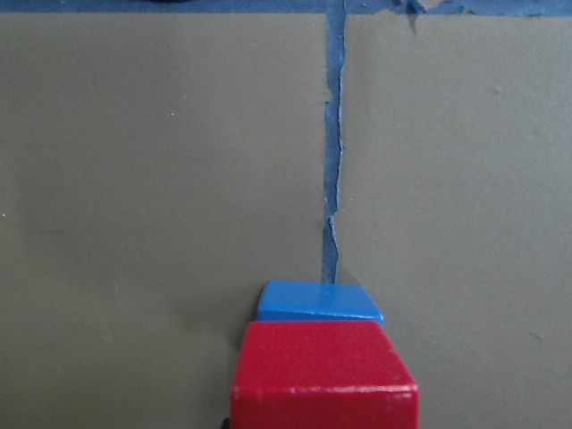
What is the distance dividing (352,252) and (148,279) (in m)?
0.106

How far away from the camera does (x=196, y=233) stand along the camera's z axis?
0.212m

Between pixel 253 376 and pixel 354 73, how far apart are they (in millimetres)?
150

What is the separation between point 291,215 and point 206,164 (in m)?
0.050

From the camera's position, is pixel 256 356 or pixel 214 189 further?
pixel 214 189

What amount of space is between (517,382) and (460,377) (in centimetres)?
3.0

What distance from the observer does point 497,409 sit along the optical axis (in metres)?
0.218

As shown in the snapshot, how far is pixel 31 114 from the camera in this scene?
0.208m

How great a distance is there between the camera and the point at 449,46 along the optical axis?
205 millimetres

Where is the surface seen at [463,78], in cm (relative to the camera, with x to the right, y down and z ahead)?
(8.8, -6.9, 20.6)

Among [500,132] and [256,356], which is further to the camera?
[500,132]

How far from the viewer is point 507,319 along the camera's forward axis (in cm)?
21.4

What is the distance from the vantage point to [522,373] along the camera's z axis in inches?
8.51

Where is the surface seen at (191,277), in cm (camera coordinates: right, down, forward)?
(-4.9, 3.1, 21.4)

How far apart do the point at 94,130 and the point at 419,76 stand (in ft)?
0.540

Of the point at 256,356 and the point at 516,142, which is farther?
the point at 516,142

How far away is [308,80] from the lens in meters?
0.207

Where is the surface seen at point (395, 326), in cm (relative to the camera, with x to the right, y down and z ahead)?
(5.6, 5.7, 21.5)

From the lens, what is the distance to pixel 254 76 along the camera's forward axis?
0.678ft

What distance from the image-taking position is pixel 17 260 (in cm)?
21.4

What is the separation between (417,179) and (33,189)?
0.195m
